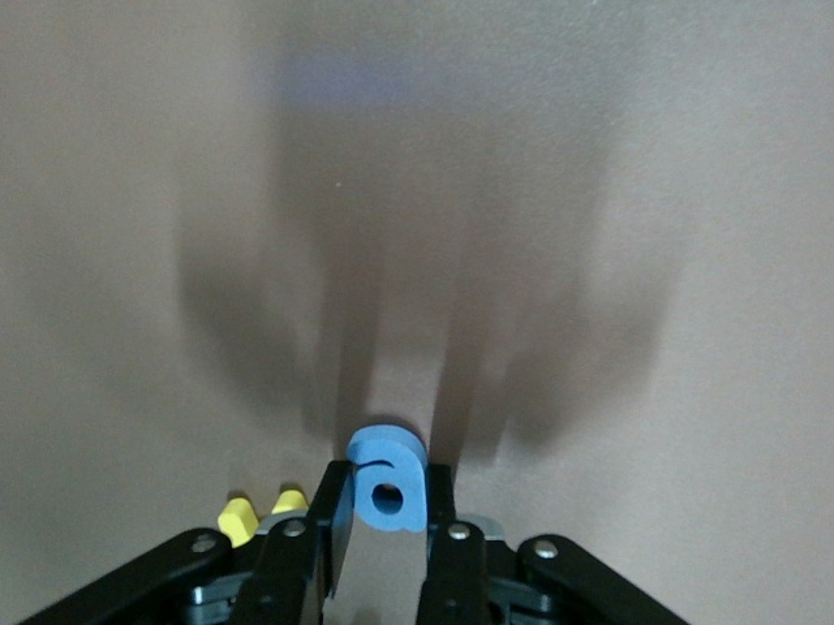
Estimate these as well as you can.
Prompt: I'd like the real length of the blue e-like letter, please.
Response: 32 mm

